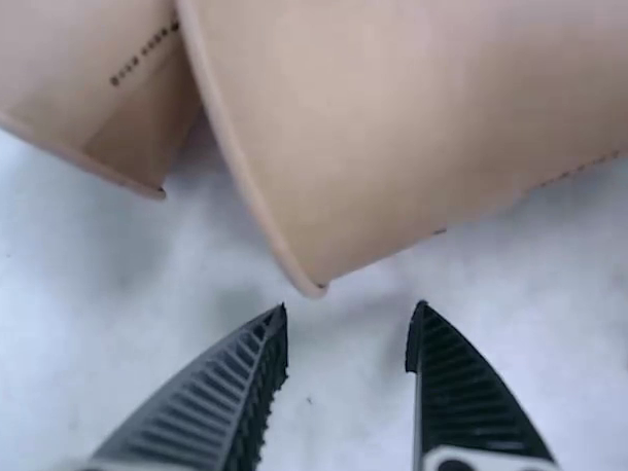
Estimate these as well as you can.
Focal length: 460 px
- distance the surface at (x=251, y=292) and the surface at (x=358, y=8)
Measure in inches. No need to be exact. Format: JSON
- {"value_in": 4}
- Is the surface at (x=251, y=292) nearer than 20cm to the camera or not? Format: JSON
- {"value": true}
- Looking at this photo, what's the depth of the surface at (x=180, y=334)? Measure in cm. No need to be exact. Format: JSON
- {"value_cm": 15}
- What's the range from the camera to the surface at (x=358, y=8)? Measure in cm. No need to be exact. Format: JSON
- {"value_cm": 7}
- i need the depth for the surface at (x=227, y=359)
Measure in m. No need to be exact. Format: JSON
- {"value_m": 0.10}
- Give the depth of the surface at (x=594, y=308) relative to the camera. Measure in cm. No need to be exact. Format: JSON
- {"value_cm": 12}
